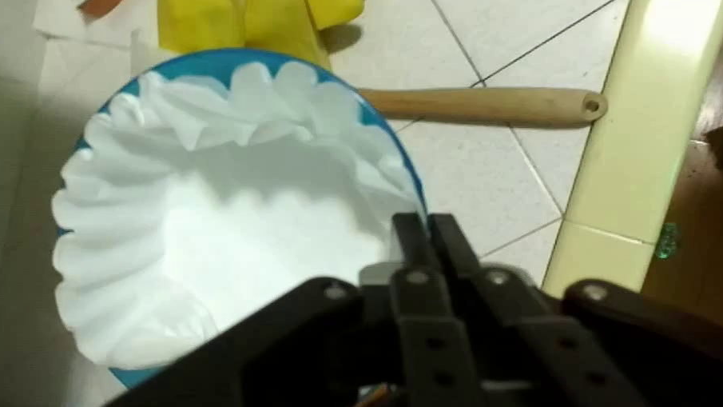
Find the distance between the surface at column 260, row 161 and the camera. [cm] Digits only.
20.4
If I'm looking through this camera, how far away is the surface at column 53, row 345? [cm] Digits only.
55.6
How far does the camera sit from the surface at column 616, row 137? [cm] Digits only.
38.1
The surface at column 198, row 118 vs the surface at column 630, row 281: is the first one farther from the camera?
nope
Straight-line distance, the surface at column 305, row 45 to the surface at column 198, row 118? [cm] Digits only.
27.0
